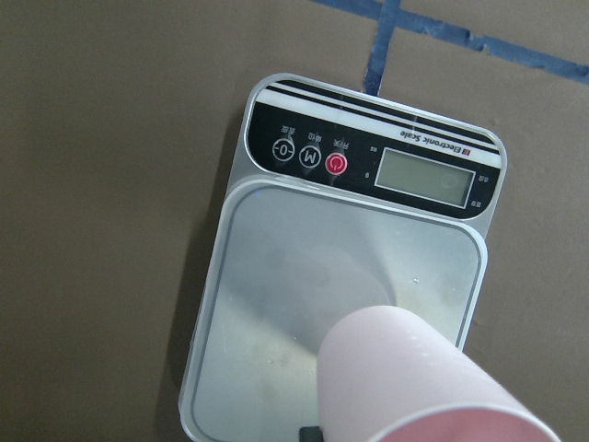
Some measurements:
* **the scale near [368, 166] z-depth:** 23.3 centimetres
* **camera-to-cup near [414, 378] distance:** 14.0 centimetres
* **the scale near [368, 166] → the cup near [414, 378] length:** 12.3 centimetres
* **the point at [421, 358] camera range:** 15.2 centimetres
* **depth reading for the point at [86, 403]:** 25.5 centimetres
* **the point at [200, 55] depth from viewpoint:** 23.2 centimetres
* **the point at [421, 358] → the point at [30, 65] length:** 23.6 centimetres
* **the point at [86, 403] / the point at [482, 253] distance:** 24.4 centimetres
